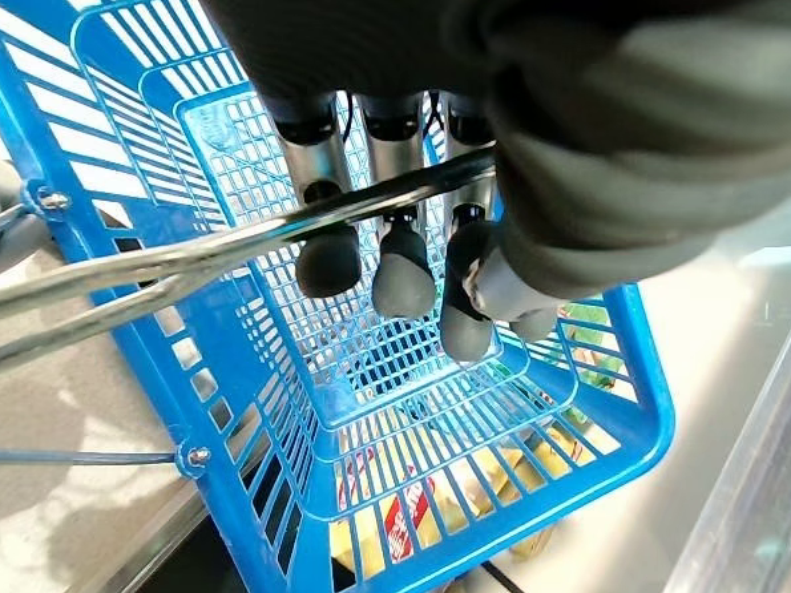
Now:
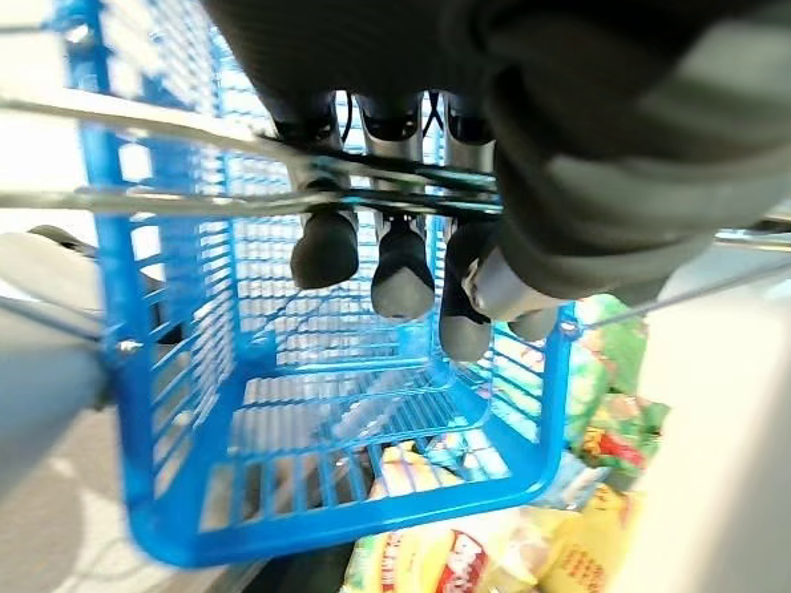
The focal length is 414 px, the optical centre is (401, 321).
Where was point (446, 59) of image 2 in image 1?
on the gripper
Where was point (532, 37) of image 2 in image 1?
on the gripper
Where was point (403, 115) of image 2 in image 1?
on the gripper
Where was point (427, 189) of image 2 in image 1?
moved
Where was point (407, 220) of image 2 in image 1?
on the gripper
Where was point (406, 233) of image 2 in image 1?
on the gripper
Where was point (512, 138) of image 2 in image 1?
on the gripper
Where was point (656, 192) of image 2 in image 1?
on the gripper
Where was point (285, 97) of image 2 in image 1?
on the gripper
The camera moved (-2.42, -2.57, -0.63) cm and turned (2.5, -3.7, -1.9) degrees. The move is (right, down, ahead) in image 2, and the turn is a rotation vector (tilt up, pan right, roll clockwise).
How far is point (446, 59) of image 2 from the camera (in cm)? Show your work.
In image 1: it moves with the camera, so can't triangulate
Depth: about 6.6 cm
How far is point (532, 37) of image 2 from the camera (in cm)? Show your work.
In image 1: it moves with the camera, so can't triangulate
Depth: about 5.1 cm
